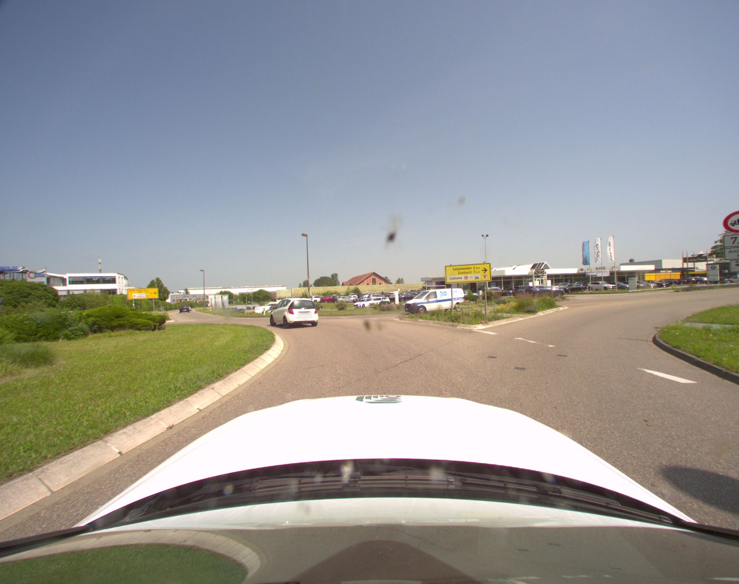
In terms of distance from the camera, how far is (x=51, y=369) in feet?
17.1

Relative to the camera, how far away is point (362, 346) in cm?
816

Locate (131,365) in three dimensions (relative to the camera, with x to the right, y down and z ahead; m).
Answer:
(-4.94, 1.51, 5.61)

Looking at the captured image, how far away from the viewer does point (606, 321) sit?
12.7 metres

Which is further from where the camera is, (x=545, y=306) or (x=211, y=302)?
(x=211, y=302)

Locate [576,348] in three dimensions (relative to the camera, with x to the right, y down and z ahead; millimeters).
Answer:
(5375, 1517, 7374)

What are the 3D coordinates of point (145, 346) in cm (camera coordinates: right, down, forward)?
(-644, 157, 776)

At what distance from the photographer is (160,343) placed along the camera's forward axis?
844cm

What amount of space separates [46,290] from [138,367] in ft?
146

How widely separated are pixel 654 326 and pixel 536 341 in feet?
21.2

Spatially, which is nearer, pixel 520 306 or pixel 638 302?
pixel 520 306

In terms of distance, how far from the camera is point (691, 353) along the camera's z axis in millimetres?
5986

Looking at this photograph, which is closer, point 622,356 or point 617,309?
point 622,356

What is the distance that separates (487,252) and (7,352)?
42.9 m

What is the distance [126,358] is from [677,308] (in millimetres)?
28010

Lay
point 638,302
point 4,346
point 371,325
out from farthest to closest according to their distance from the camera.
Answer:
point 638,302, point 371,325, point 4,346

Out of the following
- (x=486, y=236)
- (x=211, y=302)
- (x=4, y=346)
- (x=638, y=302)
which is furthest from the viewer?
(x=211, y=302)

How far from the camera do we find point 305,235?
28.2 metres

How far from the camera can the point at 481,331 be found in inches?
426

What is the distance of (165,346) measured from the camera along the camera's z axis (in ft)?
25.7

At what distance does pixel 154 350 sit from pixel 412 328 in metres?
9.20

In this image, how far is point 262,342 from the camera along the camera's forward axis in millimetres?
8205

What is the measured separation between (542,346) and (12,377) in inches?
441
